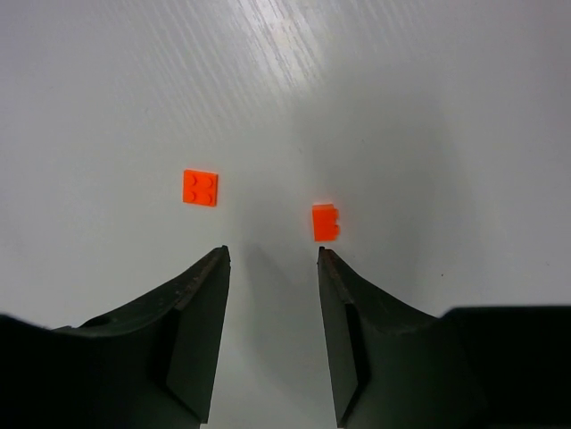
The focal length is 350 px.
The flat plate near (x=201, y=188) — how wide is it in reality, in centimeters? Approx. 1.7 centimeters
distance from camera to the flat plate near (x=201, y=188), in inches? Approx. 6.7 inches
